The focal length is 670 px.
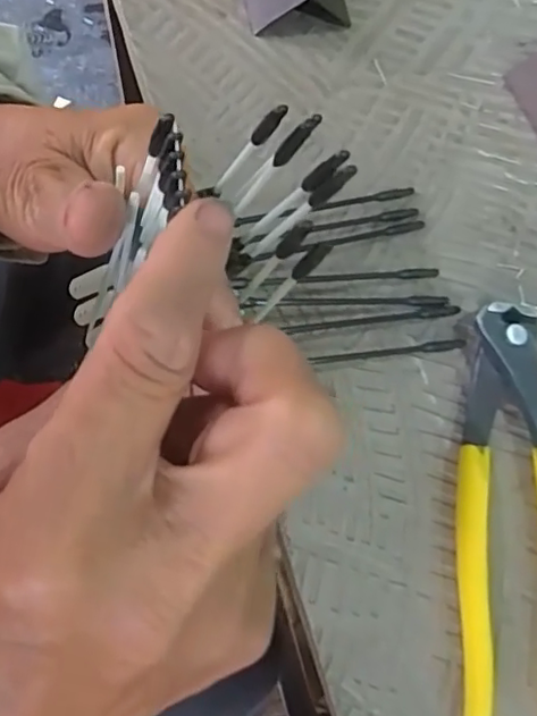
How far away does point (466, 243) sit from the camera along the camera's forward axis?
0.316 m

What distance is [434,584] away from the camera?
28.6 centimetres

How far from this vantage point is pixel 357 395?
29.4 cm

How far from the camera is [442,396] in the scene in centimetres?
30.1

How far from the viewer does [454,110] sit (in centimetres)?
32.9

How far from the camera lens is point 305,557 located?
0.280 meters

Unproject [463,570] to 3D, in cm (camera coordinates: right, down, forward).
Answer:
(7.5, 8.0, 28.3)

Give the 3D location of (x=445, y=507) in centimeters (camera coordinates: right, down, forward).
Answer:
(7.1, 5.8, 29.2)

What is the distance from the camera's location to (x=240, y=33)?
322 millimetres

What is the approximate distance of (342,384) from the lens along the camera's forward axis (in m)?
0.293

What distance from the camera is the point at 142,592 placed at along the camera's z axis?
0.118 m

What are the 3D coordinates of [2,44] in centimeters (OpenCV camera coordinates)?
(-10.5, -12.5, 24.5)
